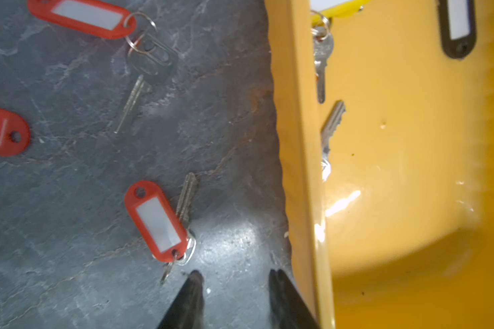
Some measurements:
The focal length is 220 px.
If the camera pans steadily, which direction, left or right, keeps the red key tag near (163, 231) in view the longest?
Left.

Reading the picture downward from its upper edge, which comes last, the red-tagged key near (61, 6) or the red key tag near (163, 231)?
The red key tag.

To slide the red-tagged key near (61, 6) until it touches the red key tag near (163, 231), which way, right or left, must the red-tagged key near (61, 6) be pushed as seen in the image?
Right.

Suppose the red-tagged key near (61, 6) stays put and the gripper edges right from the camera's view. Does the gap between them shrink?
No.

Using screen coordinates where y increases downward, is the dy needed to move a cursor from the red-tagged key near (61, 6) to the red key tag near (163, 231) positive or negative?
Positive.

